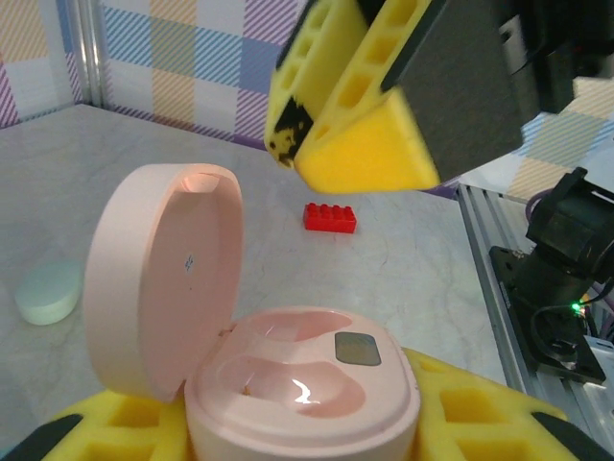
### Can you measure the open pink charging case located at (289, 385) to the surface at (599, 338)?
48.7 centimetres

### Length of the straight line joining the surface at (537, 367) and the surface at (594, 90)?
47.2 centimetres

### Which is nearer in depth, the surface at (445, 28) or the open pink charging case located at (289, 385)?
the open pink charging case located at (289, 385)

### how far between the surface at (349, 342) and the surface at (106, 263)
4.8 centimetres

